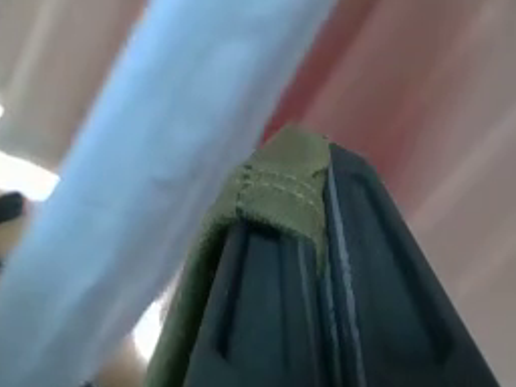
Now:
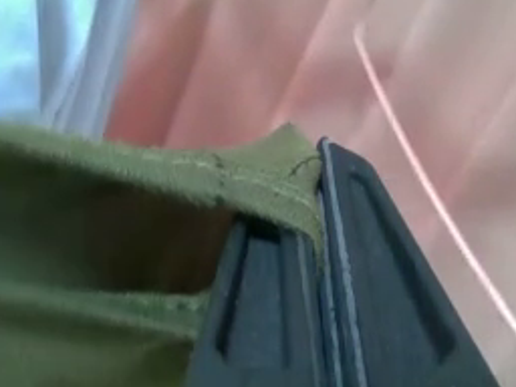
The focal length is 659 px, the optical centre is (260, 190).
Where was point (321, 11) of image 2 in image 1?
out of view
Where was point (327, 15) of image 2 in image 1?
out of view
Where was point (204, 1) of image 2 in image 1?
out of view
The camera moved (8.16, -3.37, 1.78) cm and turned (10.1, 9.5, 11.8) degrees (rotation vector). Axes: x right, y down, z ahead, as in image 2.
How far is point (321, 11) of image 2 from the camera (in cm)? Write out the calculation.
Same point in image 1: out of view, so can't triangulate
Depth by eye ≈ 66.7 cm
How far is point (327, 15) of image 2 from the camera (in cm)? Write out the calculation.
Same point in image 1: out of view, so can't triangulate
Depth by eye ≈ 66.9 cm
